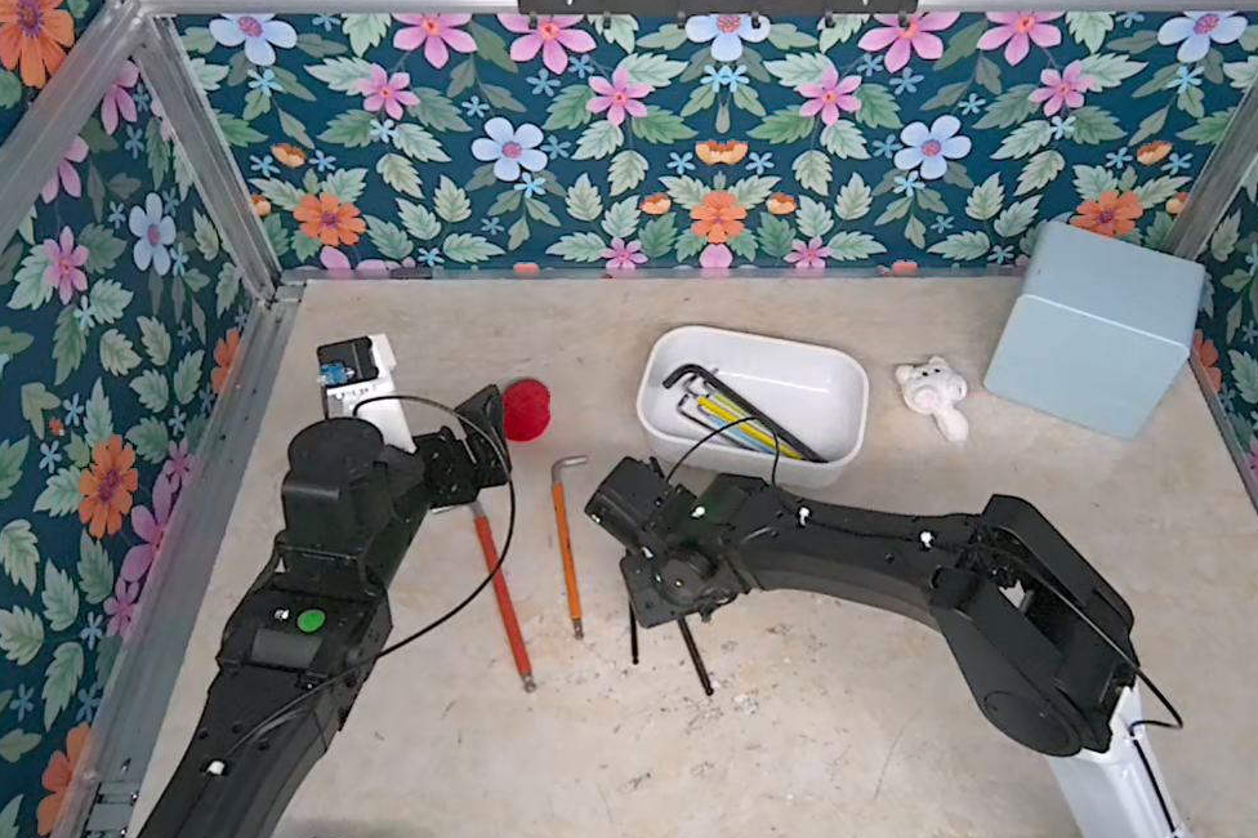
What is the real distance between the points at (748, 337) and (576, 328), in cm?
23.1
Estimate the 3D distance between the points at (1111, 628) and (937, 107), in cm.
69.0
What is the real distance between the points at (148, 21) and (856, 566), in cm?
87.6
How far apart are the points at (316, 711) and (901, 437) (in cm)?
71.9
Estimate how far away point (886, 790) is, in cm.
83.3
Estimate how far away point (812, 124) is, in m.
1.097
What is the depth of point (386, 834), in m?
0.818
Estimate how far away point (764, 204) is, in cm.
118.7
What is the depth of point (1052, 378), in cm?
98.1
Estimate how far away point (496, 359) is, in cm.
115.0
